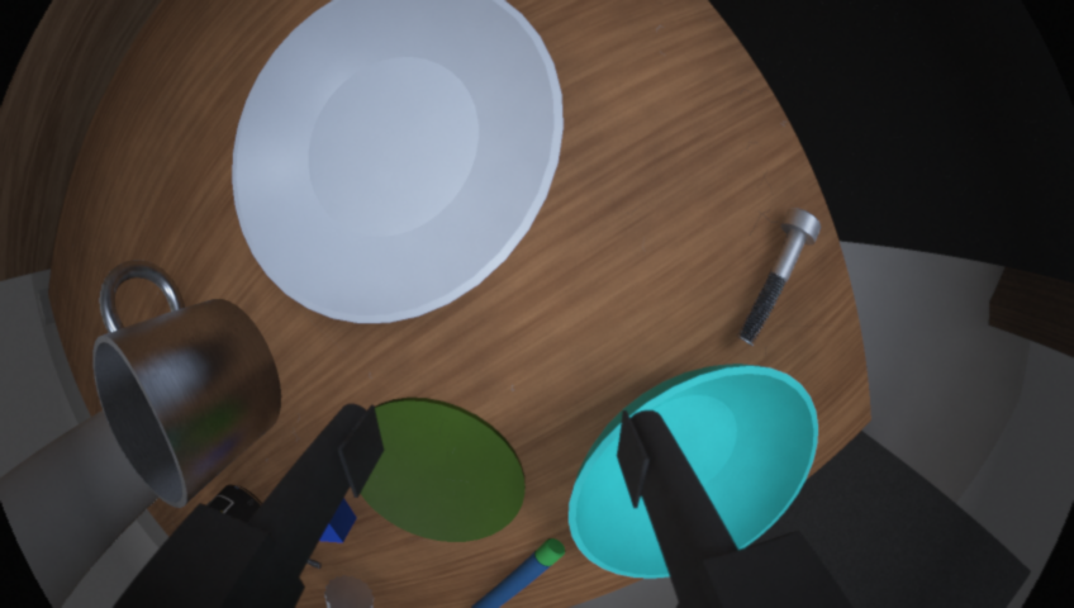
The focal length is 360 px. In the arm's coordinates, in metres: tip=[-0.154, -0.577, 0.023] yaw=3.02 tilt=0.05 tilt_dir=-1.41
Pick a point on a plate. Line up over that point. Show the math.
Plate: pixel (395, 153)
Going straight down, the gripper lands at: (509, 363)
Gap right in the image ≈ -0.048 m
Gap up in the image ≈ 0.092 m
Image right, in the arm's axes = (cos(yaw), sin(yaw)) = (cos(3.02), sin(3.02)) = (-0.993, 0.121)
Image up, in the arm's axes = (-sin(yaw), cos(yaw)) = (-0.121, -0.993)
Move = gap right · image right + gap up · image up = -0.048 · (-0.993, 0.121) + 0.092 · (-0.121, -0.993) = (0.037, -0.097) m
New position = tip + move = (-0.154, -0.577) + (0.037, -0.097) = (-0.117, -0.674) m
Length of the move = √(0.037² + (-0.097)²) = 0.104 m
Lined up already (within 0.02 m)? 0.104 ≥ 0.02, so no
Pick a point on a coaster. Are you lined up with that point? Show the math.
Coaster: pixel (443, 471)
Going straight down, the gripper lands at: (509, 363)
Gap right in the image ≈ -0.034 m
Gap up in the image ≈ -0.060 m
Image right, in the arm's axes = (cos(yaw), sin(yaw)) = (cos(3.02), sin(3.02)) = (-0.993, 0.121)
Image up, in the arm's axes = (-sin(yaw), cos(yaw)) = (-0.121, -0.993)
Move = gap right · image right + gap up · image up = -0.034 · (-0.993, 0.121) + (-0.060) · (-0.121, -0.993) = (0.041, 0.055) m
New position = tip + move = (-0.154, -0.577) + (0.041, 0.055) = (-0.113, -0.522) m
Length of the move = √(0.041² + 0.055²) = 0.069 m
Lined up (within 0.02 m)? 0.069 ≥ 0.02, so no
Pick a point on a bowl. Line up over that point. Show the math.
Bowl: pixel (726, 449)
Going straight down, the gripper lands at: (509, 363)
Gap right in the image ≈ 0.115 m
Gap up in the image ≈ -0.050 m
Image right, in the arm's axes = (cos(yaw), sin(yaw)) = (cos(3.02), sin(3.02)) = (-0.993, 0.121)
Image up, in the arm's axes = (-sin(yaw), cos(yaw)) = (-0.121, -0.993)
Move = gap right · image right + gap up · image up = 0.115 · (-0.993, 0.121) + (-0.050) · (-0.121, -0.993) = (-0.108, 0.064) m
New position = tip + move = (-0.154, -0.577) + (-0.108, 0.064) = (-0.262, -0.513) m
Length of the move = √((-0.108)² + 0.064²) = 0.126 m
Lined up already (within 0.02 m)? 0.126 ≥ 0.02, so no
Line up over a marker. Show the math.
Marker: pixel (523, 574)
Going straight down, the gripper lands at: (509, 363)
Gap right in the image ≈ 0.006 m
Gap up in the image ≈ -0.137 m
Image right, in the arm's axes = (cos(yaw), sin(yaw)) = (cos(3.02), sin(3.02)) = (-0.993, 0.121)
Image up, in the arm's axes = (-sin(yaw), cos(yaw)) = (-0.121, -0.993)
Move = gap right · image right + gap up · image up = 0.006 · (-0.993, 0.121) + (-0.137) · (-0.121, -0.993) = (0.011, 0.137) m
New position = tip + move = (-0.154, -0.577) + (0.011, 0.137) = (-0.143, -0.440) m
Length of the move = √(0.011² + 0.137²) = 0.137 m
Lined up already (within 0.02 m)? 0.137 ≥ 0.02, so no
